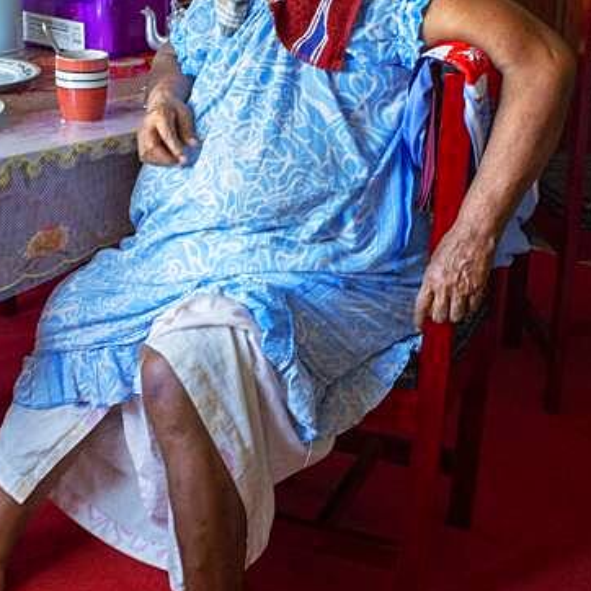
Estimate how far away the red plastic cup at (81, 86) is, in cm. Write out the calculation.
Edge pixels: (81, 50), (81, 122)
Physical span ~ 11.4 cm
Apparent span = 122 - 50 = 72 px
Focal length ~ 1280 px
Depth = focal length * physical span / apparent span = 1280 * 11.4 / 72 = 202.7 cm
